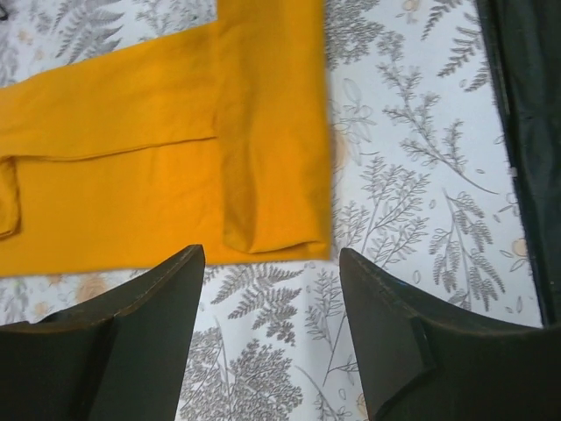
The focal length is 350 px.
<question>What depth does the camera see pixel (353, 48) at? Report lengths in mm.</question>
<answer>approximately 244 mm</answer>
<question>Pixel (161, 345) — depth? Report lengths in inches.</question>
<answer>approximately 3.8 in</answer>
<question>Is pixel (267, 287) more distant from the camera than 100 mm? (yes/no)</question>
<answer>yes</answer>
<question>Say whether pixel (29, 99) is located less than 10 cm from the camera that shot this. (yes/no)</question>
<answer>no</answer>
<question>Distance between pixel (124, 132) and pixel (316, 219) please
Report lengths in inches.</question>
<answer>approximately 7.6 in</answer>
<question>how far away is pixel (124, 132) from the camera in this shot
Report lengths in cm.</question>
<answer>approximately 30.3 cm</answer>
